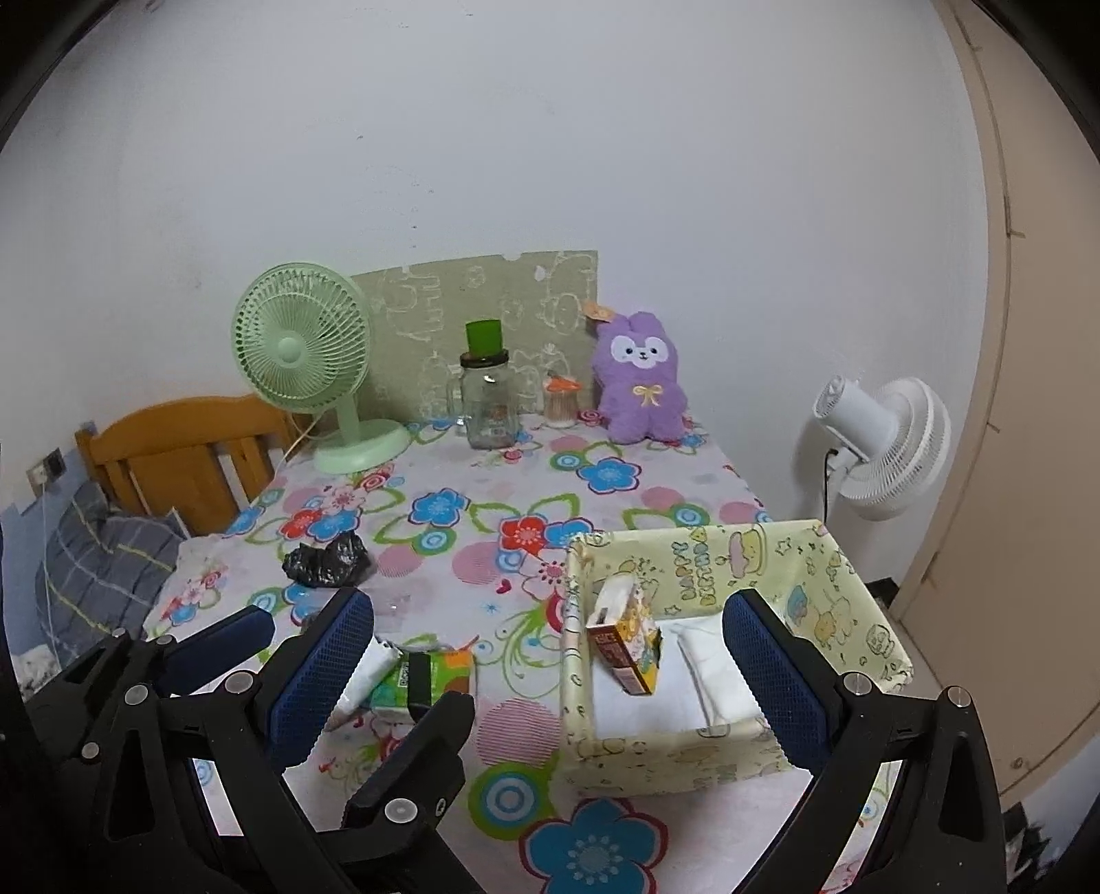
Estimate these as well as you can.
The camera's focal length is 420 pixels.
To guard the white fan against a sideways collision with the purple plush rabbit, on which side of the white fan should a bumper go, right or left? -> Left
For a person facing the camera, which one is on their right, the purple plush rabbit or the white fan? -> The purple plush rabbit
